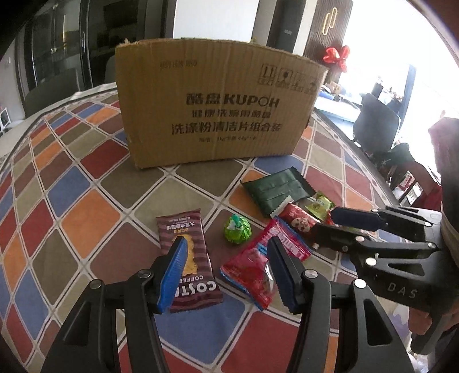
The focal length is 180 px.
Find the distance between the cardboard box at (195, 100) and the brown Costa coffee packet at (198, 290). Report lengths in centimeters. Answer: 16.9 cm
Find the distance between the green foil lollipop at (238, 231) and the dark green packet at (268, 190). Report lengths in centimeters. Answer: 7.0 cm
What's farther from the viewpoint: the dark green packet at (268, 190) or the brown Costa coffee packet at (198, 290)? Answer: the dark green packet
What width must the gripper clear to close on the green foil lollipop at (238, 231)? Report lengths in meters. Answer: 0.025 m
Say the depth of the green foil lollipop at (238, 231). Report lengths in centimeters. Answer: 15.0 cm
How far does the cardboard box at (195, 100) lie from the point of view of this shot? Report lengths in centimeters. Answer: 15.0 cm
